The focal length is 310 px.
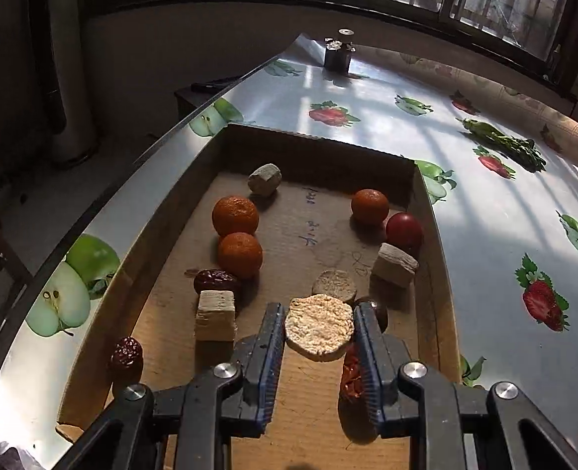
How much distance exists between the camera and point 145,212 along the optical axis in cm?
24.3

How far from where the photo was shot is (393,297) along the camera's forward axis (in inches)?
8.50

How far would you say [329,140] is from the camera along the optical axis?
0.955ft

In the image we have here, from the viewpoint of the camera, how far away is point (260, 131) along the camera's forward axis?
0.978 feet

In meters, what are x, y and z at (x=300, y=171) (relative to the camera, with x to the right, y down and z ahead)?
(0.012, -0.066, 0.310)

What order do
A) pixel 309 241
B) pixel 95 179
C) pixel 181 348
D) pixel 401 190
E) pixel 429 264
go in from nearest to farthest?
pixel 181 348, pixel 429 264, pixel 309 241, pixel 401 190, pixel 95 179

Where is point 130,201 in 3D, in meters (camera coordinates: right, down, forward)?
(-0.138, -0.028, 0.238)

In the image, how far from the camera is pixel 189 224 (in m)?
0.250

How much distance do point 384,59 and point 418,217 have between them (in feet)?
1.788

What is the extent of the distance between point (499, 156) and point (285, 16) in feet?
3.616

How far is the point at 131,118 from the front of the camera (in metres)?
1.602

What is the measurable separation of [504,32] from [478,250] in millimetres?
1407

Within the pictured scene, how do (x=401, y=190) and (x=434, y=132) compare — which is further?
(x=434, y=132)

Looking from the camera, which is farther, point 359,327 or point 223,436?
point 359,327

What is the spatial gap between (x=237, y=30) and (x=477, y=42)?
1100 millimetres

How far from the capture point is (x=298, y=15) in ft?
3.467

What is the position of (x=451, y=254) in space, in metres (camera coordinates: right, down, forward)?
(0.150, 0.019, 0.254)

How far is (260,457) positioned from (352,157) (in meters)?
0.268

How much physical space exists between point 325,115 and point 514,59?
1.286 m

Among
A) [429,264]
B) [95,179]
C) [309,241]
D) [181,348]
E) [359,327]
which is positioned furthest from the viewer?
[95,179]

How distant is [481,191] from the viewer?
1.083ft

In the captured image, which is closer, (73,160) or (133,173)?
(133,173)

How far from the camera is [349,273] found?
0.228 metres
